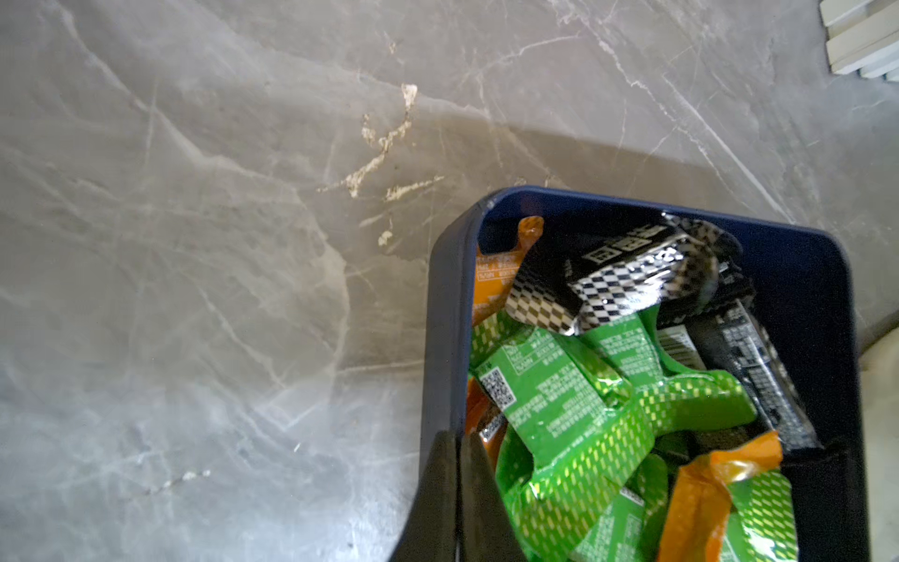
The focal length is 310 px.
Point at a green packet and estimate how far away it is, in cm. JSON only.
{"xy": [576, 447], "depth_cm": 11.7}
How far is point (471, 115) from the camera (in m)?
0.163
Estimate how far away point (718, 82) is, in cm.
21.3
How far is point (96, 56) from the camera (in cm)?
12.3
